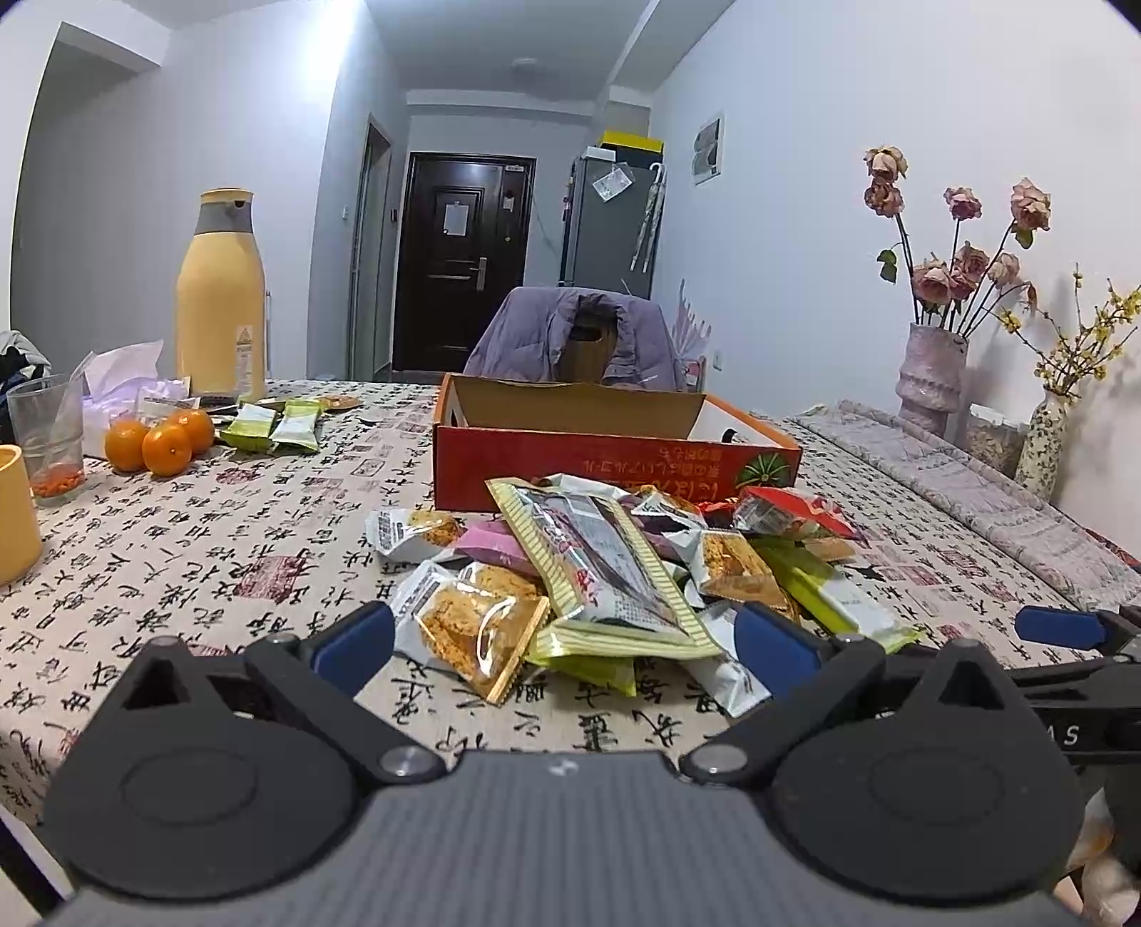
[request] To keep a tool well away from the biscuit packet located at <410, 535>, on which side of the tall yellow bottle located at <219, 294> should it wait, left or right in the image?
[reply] Left.
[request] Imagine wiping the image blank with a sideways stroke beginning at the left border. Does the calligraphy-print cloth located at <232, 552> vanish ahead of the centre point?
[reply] Yes.
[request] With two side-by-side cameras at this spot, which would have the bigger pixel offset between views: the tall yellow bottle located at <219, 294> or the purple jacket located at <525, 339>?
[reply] The tall yellow bottle.
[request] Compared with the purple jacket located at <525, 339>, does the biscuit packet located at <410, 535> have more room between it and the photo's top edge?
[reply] Yes.
